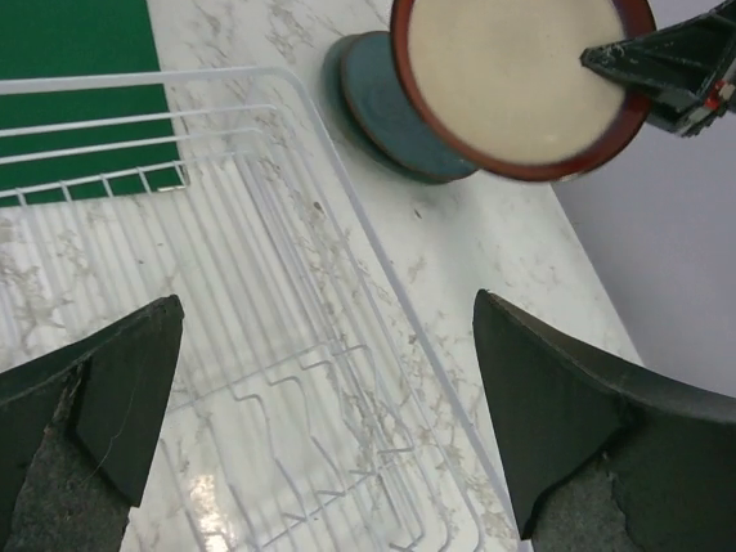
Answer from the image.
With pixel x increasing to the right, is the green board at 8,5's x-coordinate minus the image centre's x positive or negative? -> negative
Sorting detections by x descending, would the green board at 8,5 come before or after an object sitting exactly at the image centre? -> after
